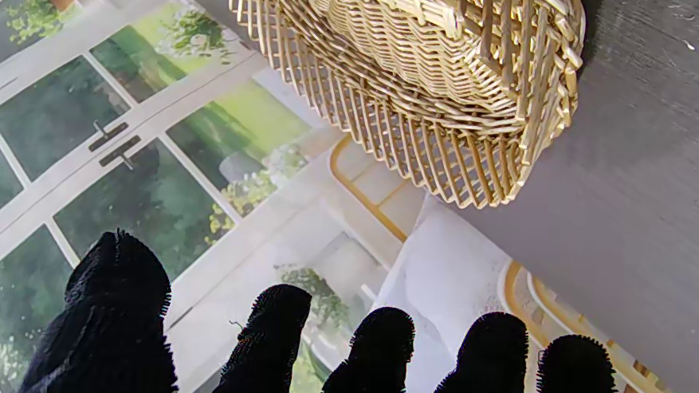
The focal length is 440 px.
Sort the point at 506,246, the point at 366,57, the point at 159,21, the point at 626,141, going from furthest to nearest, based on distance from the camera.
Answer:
the point at 159,21 > the point at 506,246 > the point at 366,57 > the point at 626,141

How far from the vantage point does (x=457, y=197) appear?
31.3cm

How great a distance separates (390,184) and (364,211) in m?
0.054

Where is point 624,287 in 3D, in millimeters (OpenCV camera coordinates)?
(230, 77, 387)

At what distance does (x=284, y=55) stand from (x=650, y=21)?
28.9 centimetres

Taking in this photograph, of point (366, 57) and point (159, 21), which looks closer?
point (366, 57)

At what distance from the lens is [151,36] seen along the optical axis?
0.761 m

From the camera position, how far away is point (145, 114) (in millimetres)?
689

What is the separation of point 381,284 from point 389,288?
1.2 centimetres

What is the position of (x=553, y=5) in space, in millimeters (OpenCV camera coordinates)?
(82, -77, 188)

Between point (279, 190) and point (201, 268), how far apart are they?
0.498 ft

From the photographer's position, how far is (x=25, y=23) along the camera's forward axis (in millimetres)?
780

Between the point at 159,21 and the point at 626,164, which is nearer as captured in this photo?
the point at 626,164

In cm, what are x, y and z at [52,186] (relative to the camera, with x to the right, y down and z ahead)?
(-46.1, -1.6, 63.3)

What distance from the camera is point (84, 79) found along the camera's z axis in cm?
72.2

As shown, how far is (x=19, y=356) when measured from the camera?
1.700 feet

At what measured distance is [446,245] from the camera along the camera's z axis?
566mm

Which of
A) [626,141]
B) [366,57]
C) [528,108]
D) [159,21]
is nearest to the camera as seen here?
[528,108]

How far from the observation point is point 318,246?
57.6 cm

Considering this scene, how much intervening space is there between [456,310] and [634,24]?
391mm

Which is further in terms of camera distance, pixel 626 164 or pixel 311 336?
pixel 311 336

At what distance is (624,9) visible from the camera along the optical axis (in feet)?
0.684

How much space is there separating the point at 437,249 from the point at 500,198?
305mm
